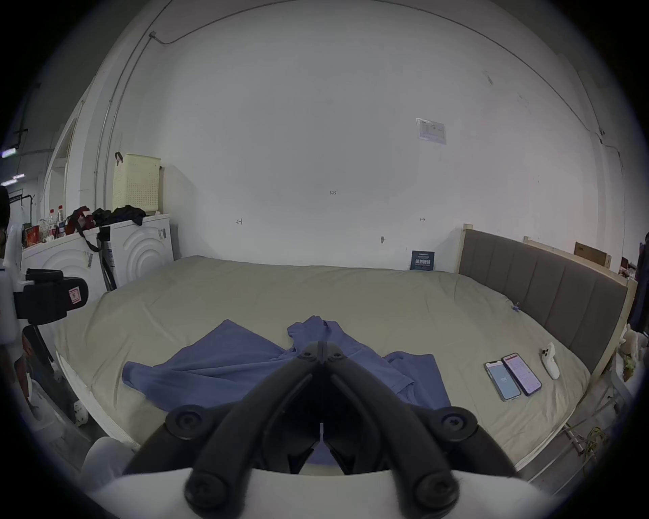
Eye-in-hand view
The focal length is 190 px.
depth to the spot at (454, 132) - 955 mm
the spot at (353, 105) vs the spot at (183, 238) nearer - The spot at (353, 105)
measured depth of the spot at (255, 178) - 1142 mm
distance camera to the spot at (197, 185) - 1169 mm
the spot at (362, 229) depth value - 1187 mm
